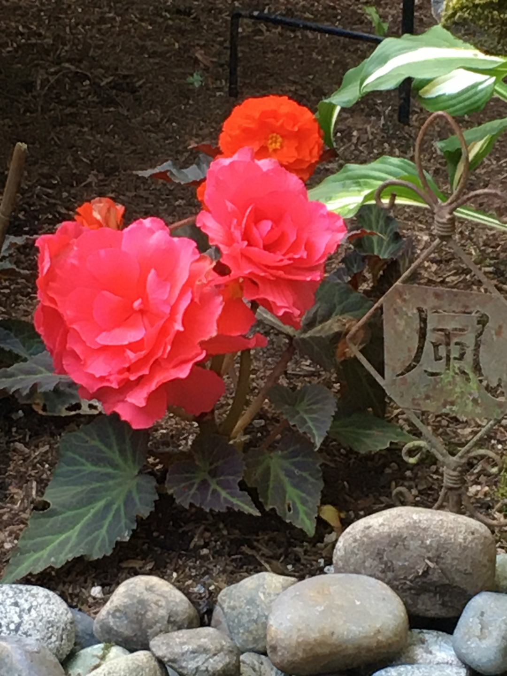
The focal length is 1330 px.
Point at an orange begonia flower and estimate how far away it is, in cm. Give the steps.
Position in the image: (275, 133)
Edges: (226, 119), (322, 148)
Size in pixels = √((322 - 226)² + (148 - 119)²) = 100 px
Physical size ≈ 8.5 cm
Depth = focal length × physical size / size in pixels = 1330 × 8.5 / 100 = 113.0 cm
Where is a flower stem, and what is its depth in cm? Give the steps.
Position in the image: (264, 392)
Edges: (233, 438), (293, 345)
Size in pixels = √((293 - 233)² + (438 - 345)²) = 111 px
Physical size ≈ 9.1 cm
Depth = focal length × physical size / size in pixels = 1330 × 9.1 / 111 = 109.0 cm
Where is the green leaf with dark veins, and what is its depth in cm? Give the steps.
Position in the image: (288, 479)
Edges: (274, 451), (312, 533)
Size in pixels = √((312 - 274)² + (533 - 451)²) = 90 px
Physical size ≈ 7.2 cm
Depth = focal length × physical size / size in pixels = 1330 × 7.2 / 90 = 106.4 cm
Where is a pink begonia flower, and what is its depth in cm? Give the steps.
Position in the image: (132, 317)
Edges: (59, 228), (209, 408)
Size in pixels = √((209 - 59)² + (408 - 228)²) = 234 px
Physical size ≈ 16.8 cm
Depth = focal length × physical size / size in pixels = 1330 × 16.8 / 234 = 95.5 cm
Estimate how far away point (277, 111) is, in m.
1.136
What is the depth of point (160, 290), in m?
0.948
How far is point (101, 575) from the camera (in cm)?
105.4
